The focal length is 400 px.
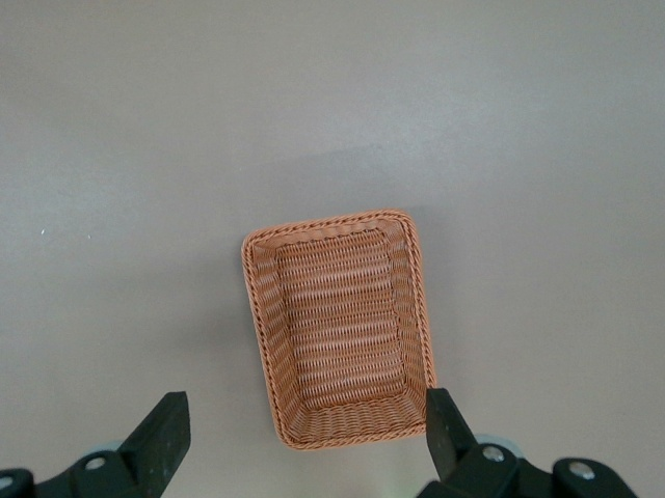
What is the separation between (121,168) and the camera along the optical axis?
0.602m

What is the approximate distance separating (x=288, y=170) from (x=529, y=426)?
0.561m

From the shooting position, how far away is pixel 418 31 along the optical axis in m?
0.558

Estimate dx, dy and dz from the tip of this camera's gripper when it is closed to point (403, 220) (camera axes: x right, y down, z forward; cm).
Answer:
(10.3, -10.0, 37.9)

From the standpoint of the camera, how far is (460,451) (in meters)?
0.112

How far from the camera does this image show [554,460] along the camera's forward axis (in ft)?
2.148

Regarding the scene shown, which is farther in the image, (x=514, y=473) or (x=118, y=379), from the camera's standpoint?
(x=118, y=379)

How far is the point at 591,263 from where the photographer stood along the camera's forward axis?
0.602 m

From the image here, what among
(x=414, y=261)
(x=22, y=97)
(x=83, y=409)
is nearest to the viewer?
(x=414, y=261)

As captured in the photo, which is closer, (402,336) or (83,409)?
(402,336)

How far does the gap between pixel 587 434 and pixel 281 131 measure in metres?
0.682

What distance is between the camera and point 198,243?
24.25 inches

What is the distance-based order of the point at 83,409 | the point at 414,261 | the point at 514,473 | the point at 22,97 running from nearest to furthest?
1. the point at 514,473
2. the point at 414,261
3. the point at 22,97
4. the point at 83,409

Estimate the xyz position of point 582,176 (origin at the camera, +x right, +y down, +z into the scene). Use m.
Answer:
(0.361, -0.108, 0.582)

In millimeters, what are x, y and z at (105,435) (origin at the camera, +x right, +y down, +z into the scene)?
(-386, 311, 670)

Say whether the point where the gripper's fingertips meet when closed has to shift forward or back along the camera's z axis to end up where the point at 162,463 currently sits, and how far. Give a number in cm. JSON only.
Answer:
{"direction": "back", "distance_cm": 3.9}

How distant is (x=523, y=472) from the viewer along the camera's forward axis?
10.0cm

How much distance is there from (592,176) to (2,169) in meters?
0.883

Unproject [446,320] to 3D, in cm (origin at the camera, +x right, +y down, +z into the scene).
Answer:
(17.2, 10.8, 62.3)

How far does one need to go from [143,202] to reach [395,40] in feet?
1.440

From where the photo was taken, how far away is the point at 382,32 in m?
0.560

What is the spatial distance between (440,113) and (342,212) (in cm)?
19.9

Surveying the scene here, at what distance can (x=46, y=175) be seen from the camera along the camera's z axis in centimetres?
60.7

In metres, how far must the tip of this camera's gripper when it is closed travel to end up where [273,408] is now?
0.474

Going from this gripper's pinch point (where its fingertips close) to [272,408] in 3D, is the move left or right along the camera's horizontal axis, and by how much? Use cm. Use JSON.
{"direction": "left", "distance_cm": 8.2}

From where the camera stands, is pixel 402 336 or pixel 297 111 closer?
pixel 297 111

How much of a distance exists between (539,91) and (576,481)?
598 mm
